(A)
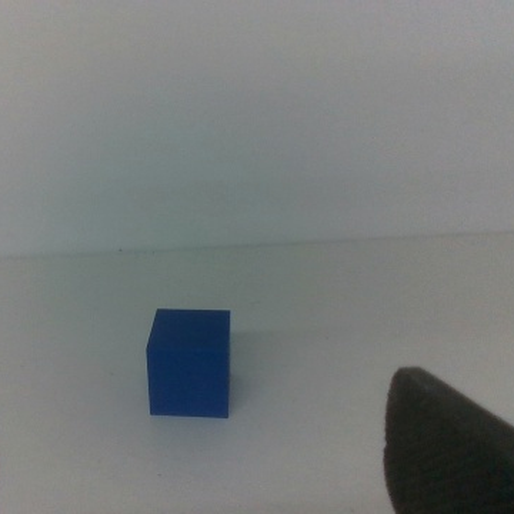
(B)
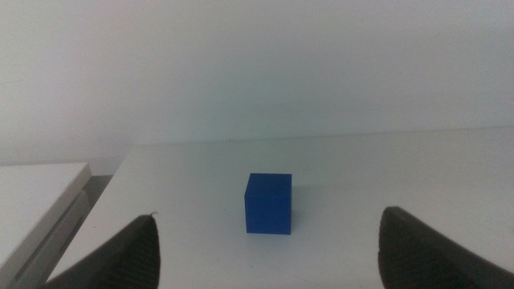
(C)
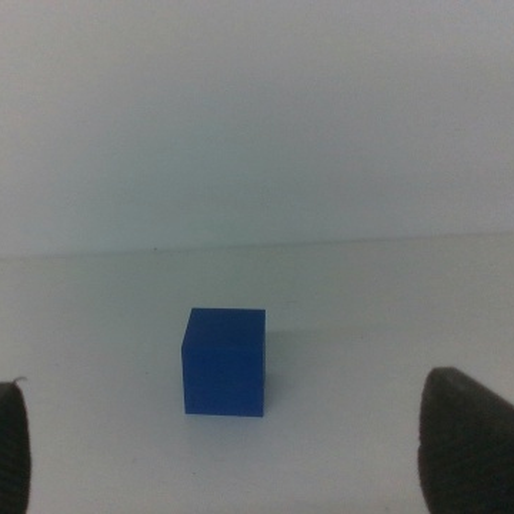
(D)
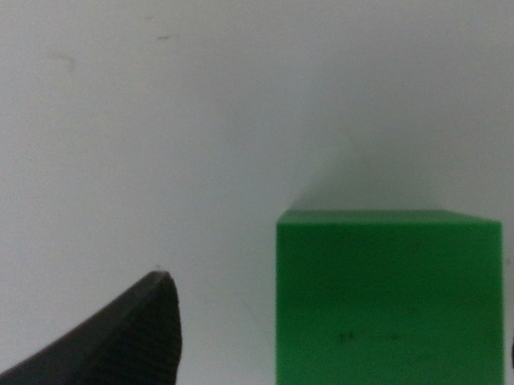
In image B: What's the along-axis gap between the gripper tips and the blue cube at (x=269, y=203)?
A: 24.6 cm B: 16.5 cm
A
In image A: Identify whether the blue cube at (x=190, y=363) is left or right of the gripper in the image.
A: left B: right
B
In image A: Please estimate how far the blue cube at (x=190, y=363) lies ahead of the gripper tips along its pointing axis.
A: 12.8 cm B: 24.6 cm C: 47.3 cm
B
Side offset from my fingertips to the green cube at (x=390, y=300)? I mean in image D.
Right: 0.9 cm
